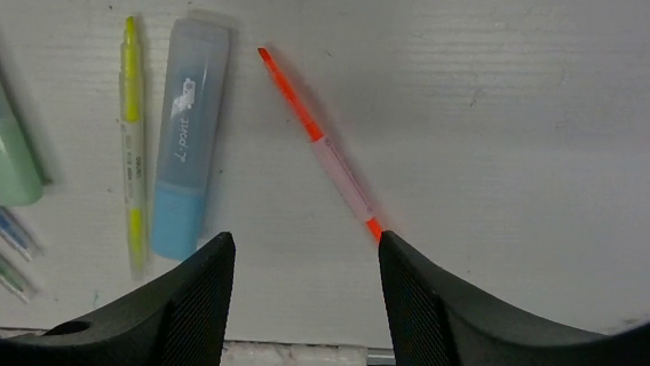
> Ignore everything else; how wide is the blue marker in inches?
0.9 inches
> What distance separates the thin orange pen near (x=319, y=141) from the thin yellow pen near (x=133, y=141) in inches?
3.4 inches
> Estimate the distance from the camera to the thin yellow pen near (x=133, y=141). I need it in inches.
8.2 inches
